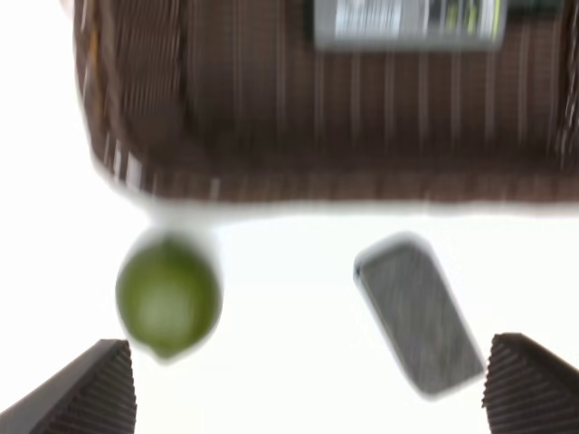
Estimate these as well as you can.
> Is the tool tip left of the lime seen at [167, 291]? Yes or no?
no
> To center the gripper on the white barcode sticker seen at [371, 18], go left or right?
Looks like right.
> Approach-axis distance from fingertips to the white barcode sticker seen at [371, 18], please. Report lengths in m.
It's 0.213 m.
> My hand camera: how far up or down to the white barcode sticker seen at [371, 18] from my aim? Report lengths in m.
About 0.059 m up.
